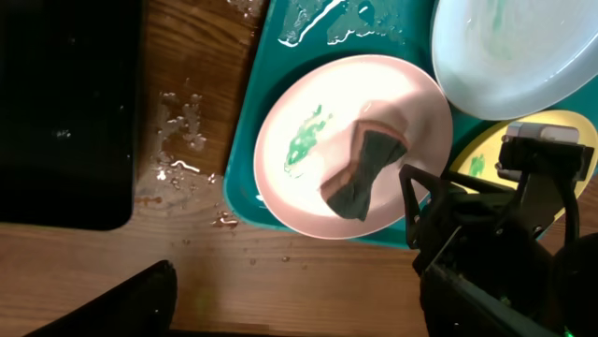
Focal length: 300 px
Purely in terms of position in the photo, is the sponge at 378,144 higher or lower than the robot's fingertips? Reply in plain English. In the photo, the sponge at 378,144 appears higher than the robot's fingertips.
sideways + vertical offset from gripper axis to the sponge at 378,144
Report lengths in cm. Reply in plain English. To center the sponge at 378,144 on the tool axis, the gripper moves 6.9cm right and 2.5cm down.
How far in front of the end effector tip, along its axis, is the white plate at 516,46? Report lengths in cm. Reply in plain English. Depth-wise, along the approach, the white plate at 516,46 lies in front of the fingers by 21.4cm.
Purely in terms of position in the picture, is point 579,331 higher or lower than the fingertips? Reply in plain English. Point 579,331 is lower in the picture.
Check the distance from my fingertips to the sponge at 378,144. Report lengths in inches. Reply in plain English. Measured from the fingertips, the sponge at 378,144 is 7.6in away.
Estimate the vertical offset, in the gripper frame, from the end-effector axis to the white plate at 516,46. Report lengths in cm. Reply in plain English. For the arm to point straight at the white plate at 516,46, its up/down shift in the end effector's frame is 5.3cm up.
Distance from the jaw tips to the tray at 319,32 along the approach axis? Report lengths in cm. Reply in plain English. Along the tool axis, the tray at 319,32 sits beyond the tool tip by 18.9cm.
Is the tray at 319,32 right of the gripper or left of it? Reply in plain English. The tray at 319,32 lies to the gripper's right.
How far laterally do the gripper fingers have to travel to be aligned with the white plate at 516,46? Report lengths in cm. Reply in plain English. The off-center distance of the white plate at 516,46 from the gripper centerline is 19.0cm right.
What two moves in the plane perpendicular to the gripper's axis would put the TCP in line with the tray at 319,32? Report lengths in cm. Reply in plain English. To line the gripper up with the tray at 319,32 in its own frame, it should move 1.5cm right and 6.4cm up.
